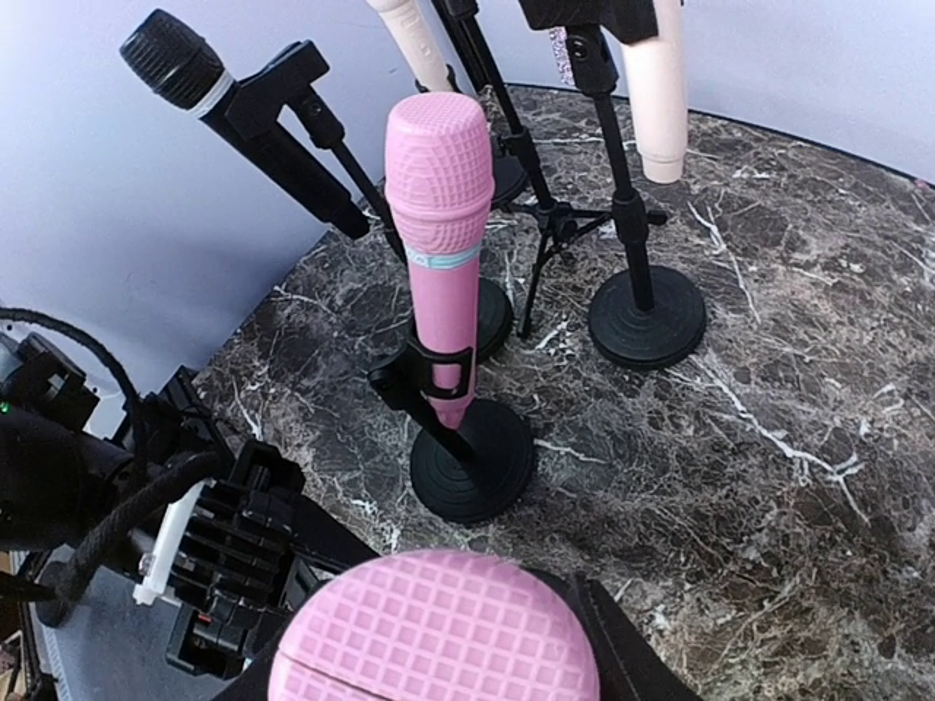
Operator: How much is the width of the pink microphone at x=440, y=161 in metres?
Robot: 0.037 meters
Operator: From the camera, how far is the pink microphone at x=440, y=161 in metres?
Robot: 0.173 meters
